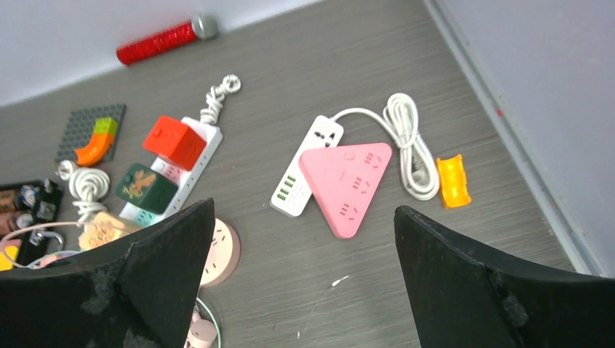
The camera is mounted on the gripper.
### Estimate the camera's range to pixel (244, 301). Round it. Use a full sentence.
The estimated depth of pixel (244, 301) from the camera is 45 cm.

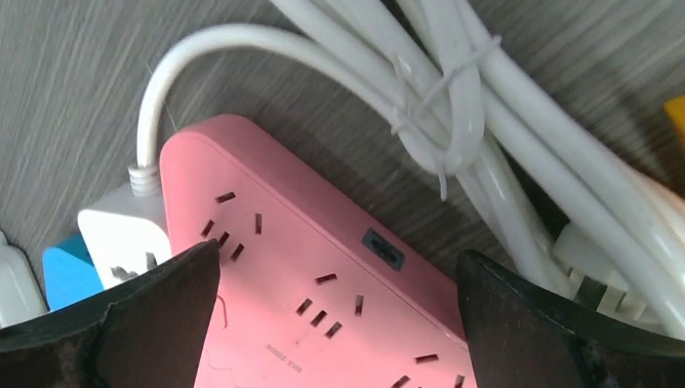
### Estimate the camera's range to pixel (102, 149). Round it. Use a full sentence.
The estimated depth of pixel (102, 149) from the camera is 20 cm.

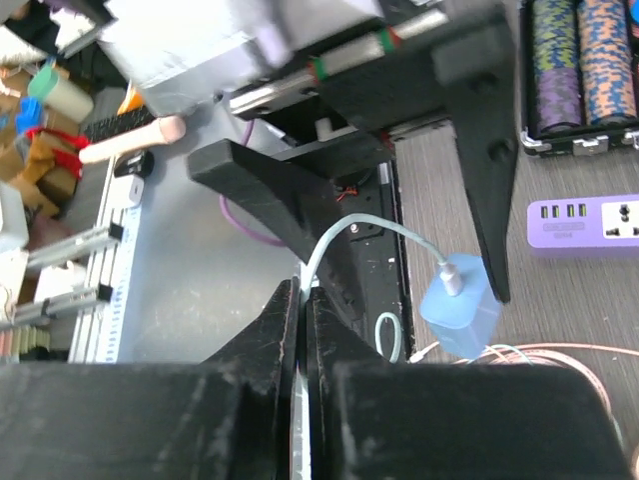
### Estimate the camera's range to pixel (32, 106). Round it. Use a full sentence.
The estimated depth of pixel (32, 106) from the camera is 270 cm.

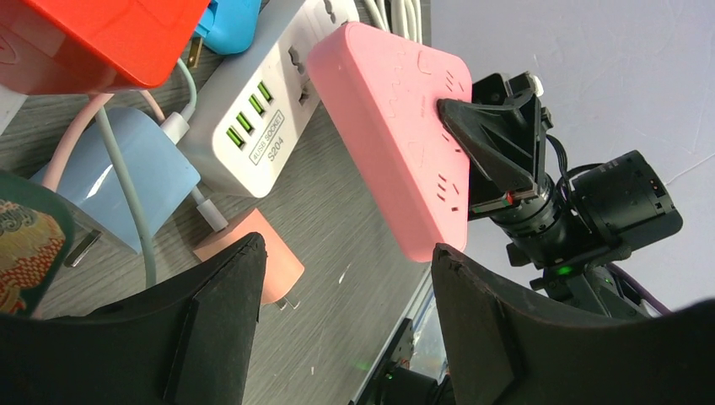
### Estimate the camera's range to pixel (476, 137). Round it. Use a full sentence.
The estimated depth of pixel (476, 137) from the camera is 23 cm.

